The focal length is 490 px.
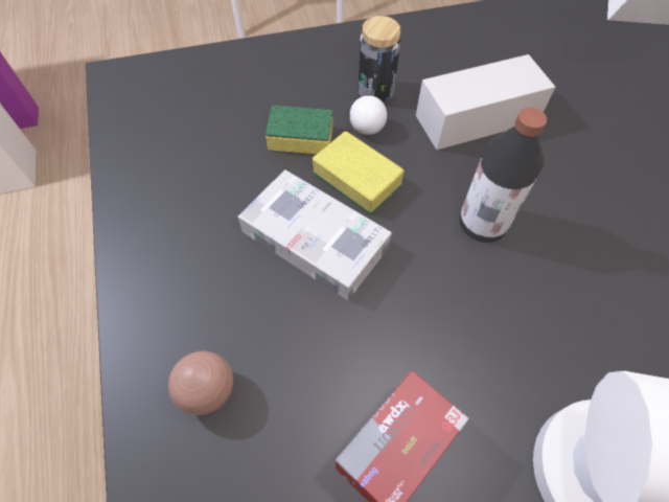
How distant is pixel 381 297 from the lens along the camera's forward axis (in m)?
0.620

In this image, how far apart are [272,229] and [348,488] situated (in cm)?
31.4

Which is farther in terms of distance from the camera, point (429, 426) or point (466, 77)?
point (466, 77)

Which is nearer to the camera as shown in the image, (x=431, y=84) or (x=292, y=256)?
(x=292, y=256)

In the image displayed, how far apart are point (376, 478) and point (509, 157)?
360 mm

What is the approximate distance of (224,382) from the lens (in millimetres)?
516

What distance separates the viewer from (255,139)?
0.756m

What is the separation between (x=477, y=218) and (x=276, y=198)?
0.265m

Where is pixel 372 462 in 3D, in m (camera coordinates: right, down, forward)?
(0.036, 0.198, 0.454)

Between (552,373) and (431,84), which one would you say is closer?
(552,373)

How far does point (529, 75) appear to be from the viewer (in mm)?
725

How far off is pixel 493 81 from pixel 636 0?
0.673 feet

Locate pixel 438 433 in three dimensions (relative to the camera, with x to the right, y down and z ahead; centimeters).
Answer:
(10.1, 17.6, 46.6)

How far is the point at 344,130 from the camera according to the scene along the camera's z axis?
30.16 inches

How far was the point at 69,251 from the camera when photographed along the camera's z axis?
1.379m

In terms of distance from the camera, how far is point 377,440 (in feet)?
1.521

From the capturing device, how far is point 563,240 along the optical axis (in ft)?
2.174
